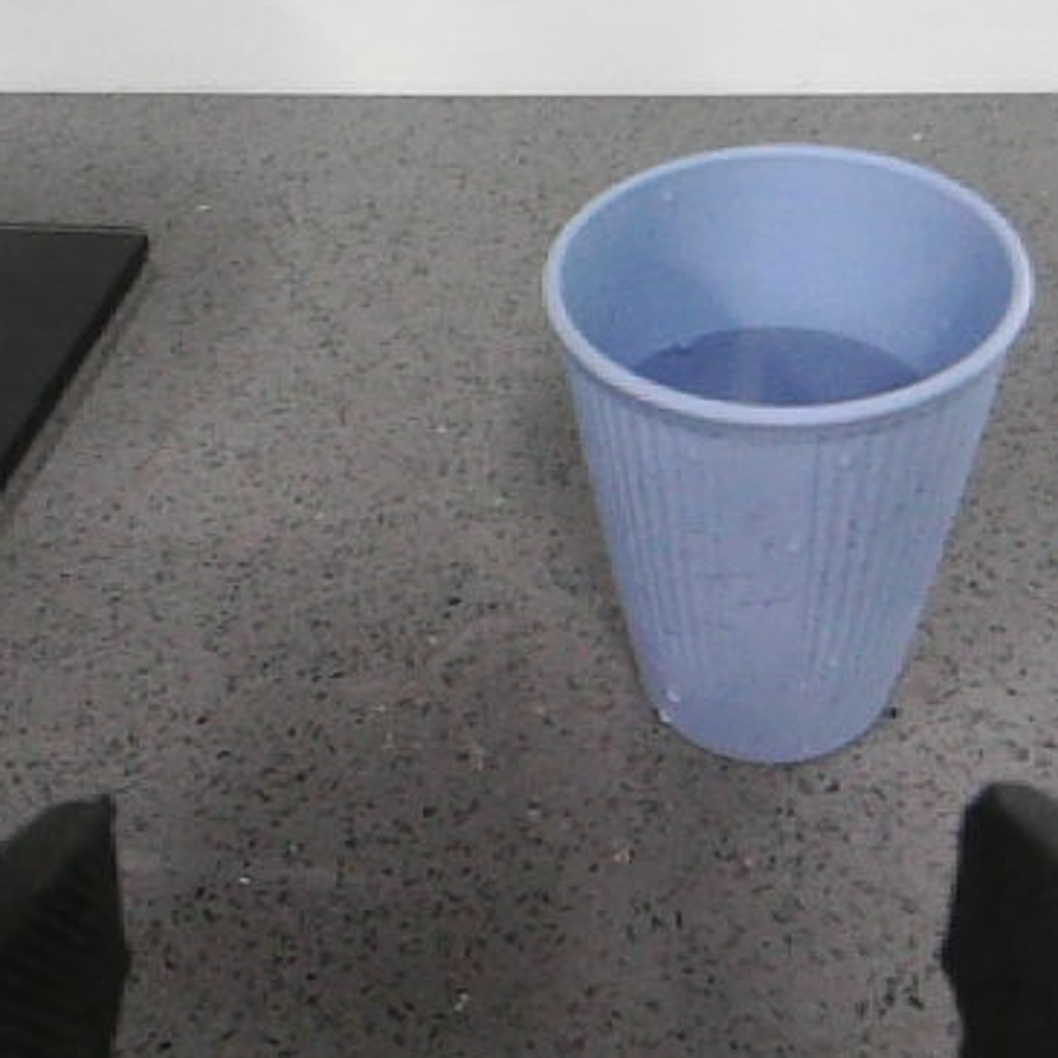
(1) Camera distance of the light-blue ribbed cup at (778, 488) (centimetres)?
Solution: 22.7 centimetres
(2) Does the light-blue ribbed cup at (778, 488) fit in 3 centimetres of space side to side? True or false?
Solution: false
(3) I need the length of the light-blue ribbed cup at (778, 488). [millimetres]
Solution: 112 millimetres
